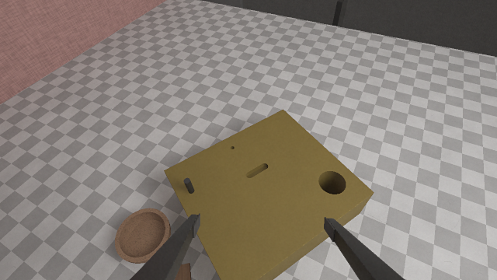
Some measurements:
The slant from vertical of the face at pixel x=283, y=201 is 90°.
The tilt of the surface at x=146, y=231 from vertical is 90°.
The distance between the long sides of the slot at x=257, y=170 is 0.009 m.
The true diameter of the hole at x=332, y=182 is 0.030 m.
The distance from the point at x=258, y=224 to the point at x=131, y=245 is 0.158 m.
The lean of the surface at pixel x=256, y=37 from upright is 90°.
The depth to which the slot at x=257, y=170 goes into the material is 0.007 m.
